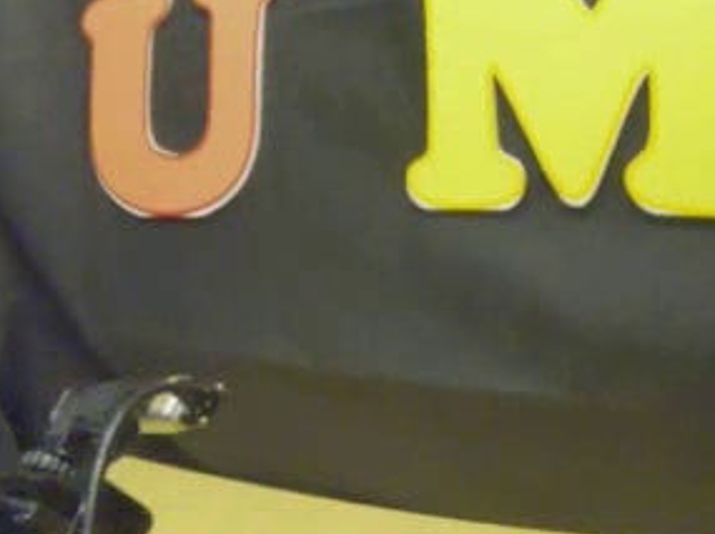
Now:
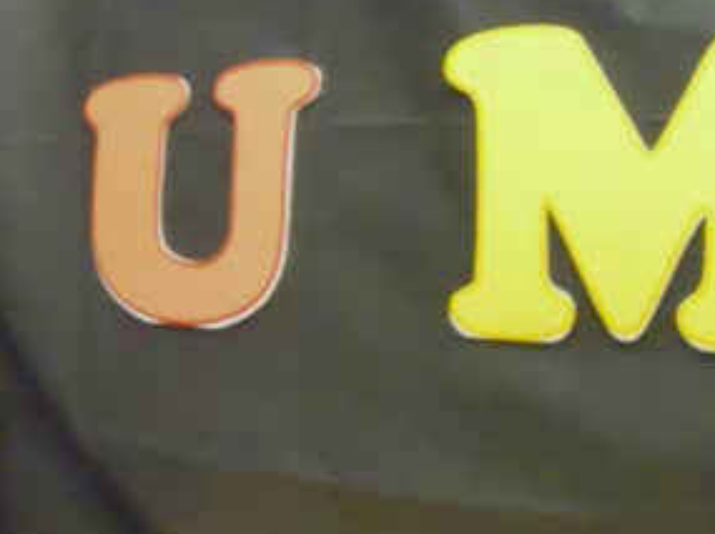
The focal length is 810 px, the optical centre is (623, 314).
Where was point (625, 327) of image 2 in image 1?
[575, 191]
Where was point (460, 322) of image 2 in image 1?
[417, 194]
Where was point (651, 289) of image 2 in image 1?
[598, 151]
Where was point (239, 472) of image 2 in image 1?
[226, 360]
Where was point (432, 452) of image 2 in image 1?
[398, 331]
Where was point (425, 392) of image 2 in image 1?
[391, 269]
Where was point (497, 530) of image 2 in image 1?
[463, 409]
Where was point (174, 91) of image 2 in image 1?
out of view
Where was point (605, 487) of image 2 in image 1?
[565, 364]
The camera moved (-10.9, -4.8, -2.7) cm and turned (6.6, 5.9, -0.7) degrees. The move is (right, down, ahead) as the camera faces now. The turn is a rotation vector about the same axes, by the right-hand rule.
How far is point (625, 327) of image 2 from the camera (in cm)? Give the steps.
Match in image 1: (575, 191)
Lens distortion: too large to triangulate
Depth by eye ≈ 70.4 cm
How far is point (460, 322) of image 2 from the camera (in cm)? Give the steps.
Match in image 1: (417, 194)
Lens distortion: too large to triangulate
Depth by eye ≈ 72.9 cm
